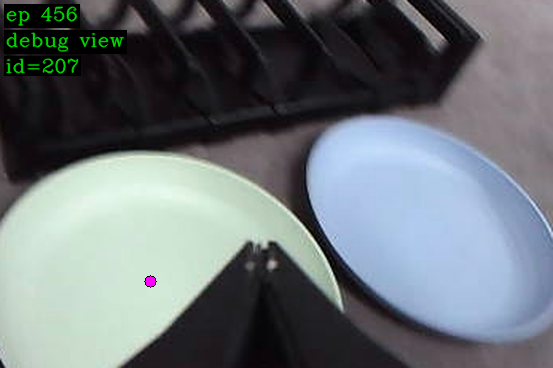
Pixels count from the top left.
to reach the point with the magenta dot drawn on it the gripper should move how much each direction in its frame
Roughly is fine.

left: 6 centimetres, down: 17 centimetres and forward: 25 centimetres

